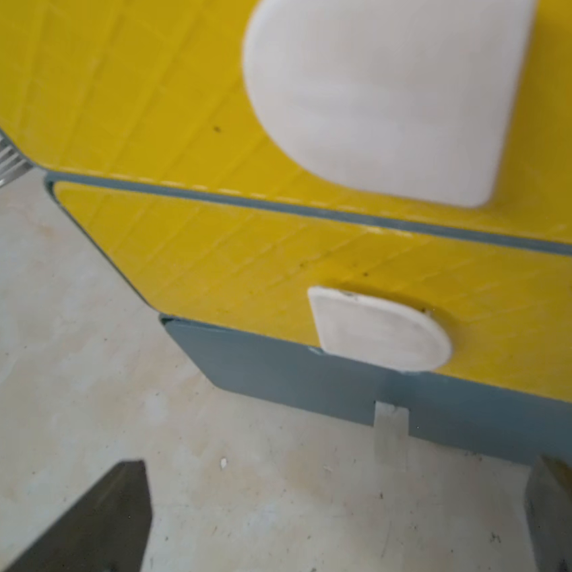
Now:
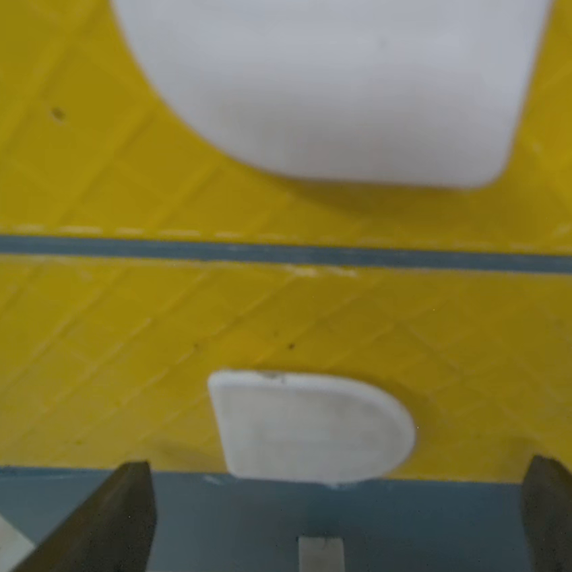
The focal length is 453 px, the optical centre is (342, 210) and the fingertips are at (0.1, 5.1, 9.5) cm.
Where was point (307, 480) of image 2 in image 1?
[376, 364]
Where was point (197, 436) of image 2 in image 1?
[302, 322]
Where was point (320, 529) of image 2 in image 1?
[394, 398]
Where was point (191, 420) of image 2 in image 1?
[298, 311]
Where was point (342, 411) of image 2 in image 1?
[397, 325]
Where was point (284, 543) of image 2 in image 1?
[366, 402]
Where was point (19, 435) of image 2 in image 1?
[191, 301]
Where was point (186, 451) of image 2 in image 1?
[295, 330]
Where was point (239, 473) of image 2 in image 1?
[329, 350]
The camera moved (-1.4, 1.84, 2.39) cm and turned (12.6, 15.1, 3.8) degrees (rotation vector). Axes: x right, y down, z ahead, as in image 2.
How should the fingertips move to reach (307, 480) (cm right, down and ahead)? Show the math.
Same point in image 1: (376, 364)
Lens distortion: small
Without the rotation = (376, 364) rotated by (-12.6, -15.1, -3.8) degrees = (267, 491)
Disparity in x = 267 − 307 = -40 px
Pixels from centre = 267 − 342 = -75 px
Depth = (focal length × move right − pixels from centre × move ahead) / disparity = (453 × (-1.4) − (-75) × 2.39) / (-40) = (-634.2 − (-179.25)) / (-40) = -454.95 / (-40) = 11.4 cm
Right of the camera ≈ -0.9 cm
Down from the camera ≈ 6.3 cm
Offset = (right, down, depth) − fingertips = (-0.9, 6.3, 11.4) − (0.1, 5.1, 9.5) = (-1.0, 1.2, 1.9) cm
Between the fingers? no
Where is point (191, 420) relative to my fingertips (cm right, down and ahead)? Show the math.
Same point in image 1: (298, 311)
Lens distortion: small, but non-square pixels can throw off triangulation
Depth ≈ 10.6 cm
Right of the camera ≈ -3.5 cm
Down from the camera ≈ 4.6 cm
Offset = (right, down, depth) − fingertips = (-3.5, 4.6, 10.6) − (0.1, 5.1, 9.5) = (-3.6, -0.5, 1.1) cm
Between the fingers? maybe
